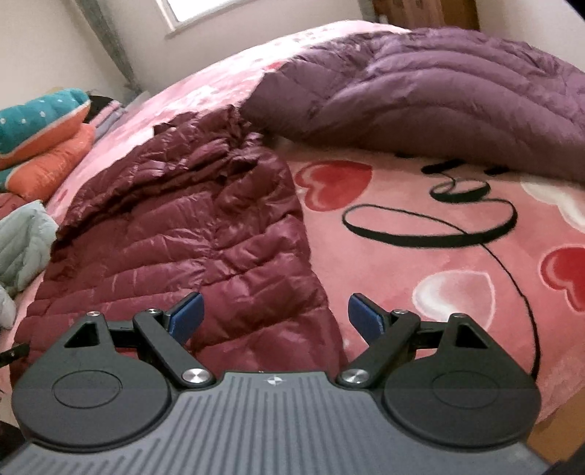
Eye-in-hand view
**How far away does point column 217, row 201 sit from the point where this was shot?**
289 millimetres.

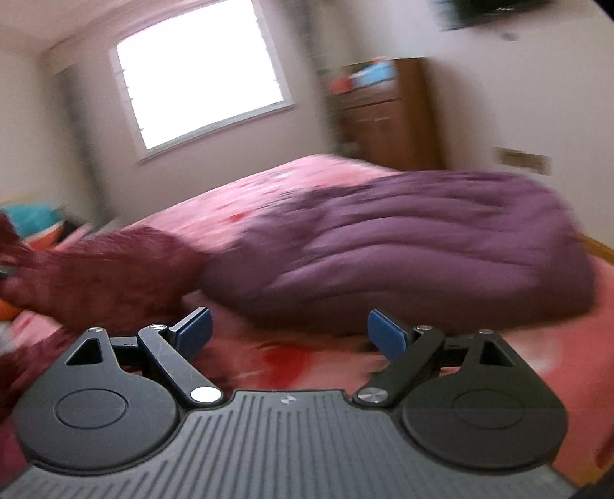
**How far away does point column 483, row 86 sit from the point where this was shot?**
981 millimetres.

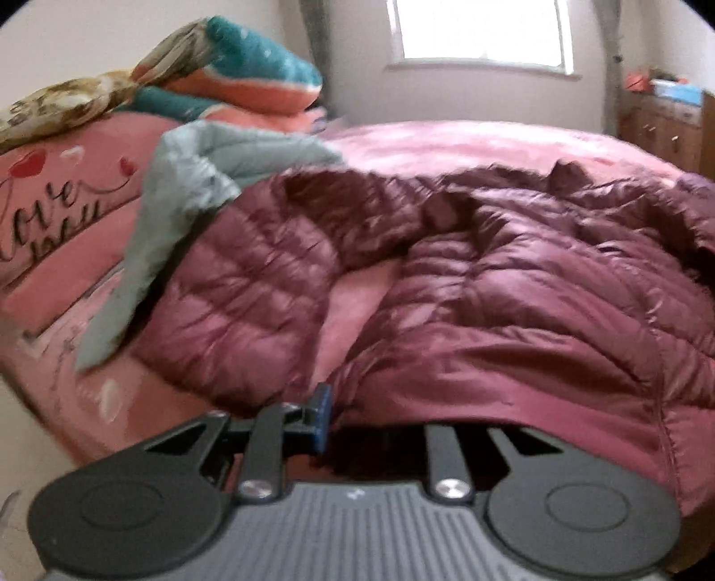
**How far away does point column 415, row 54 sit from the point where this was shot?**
1944 millimetres.

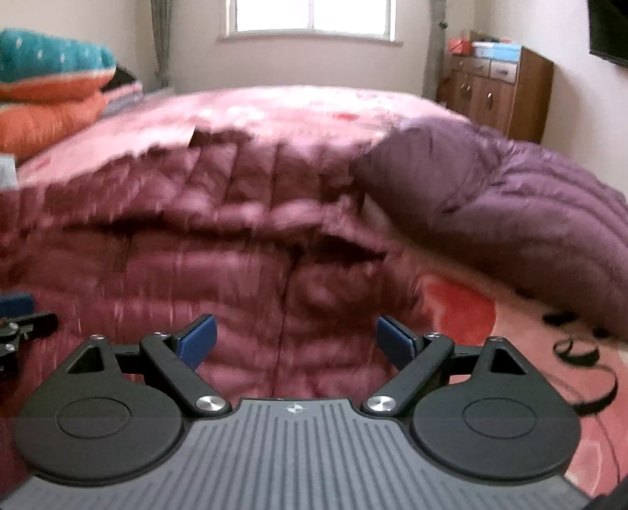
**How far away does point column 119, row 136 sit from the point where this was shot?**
625 millimetres.

